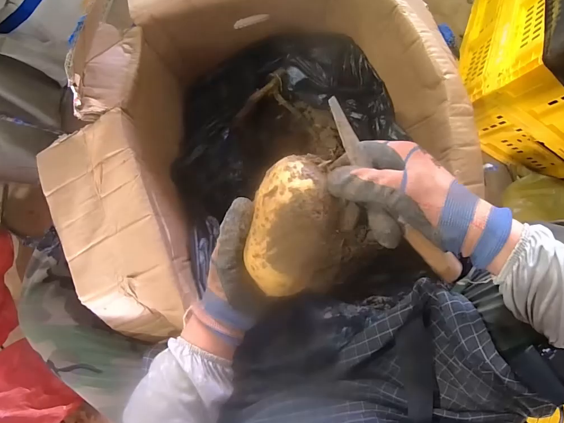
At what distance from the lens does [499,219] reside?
224mm

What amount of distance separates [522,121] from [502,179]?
237 millimetres

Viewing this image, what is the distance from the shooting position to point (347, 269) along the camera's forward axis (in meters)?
0.52

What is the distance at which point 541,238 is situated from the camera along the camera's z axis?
0.687 ft

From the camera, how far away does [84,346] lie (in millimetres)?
368

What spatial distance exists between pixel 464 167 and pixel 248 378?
14.01 inches

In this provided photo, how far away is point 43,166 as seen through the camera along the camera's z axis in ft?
1.19

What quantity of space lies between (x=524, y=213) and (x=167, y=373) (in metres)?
0.69

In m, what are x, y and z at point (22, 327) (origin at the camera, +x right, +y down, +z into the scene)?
(-0.372, 0.151, 0.368)

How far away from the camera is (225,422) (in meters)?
0.33

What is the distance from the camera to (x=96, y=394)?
14.66 inches

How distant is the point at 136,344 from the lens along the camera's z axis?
0.40m

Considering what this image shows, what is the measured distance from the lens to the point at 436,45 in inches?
14.09

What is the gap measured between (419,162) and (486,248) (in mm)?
85

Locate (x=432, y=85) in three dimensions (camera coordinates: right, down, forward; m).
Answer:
(0.185, -0.163, 0.389)

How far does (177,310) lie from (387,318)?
8.96 inches

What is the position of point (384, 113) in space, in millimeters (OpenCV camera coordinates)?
(156, -155, 510)
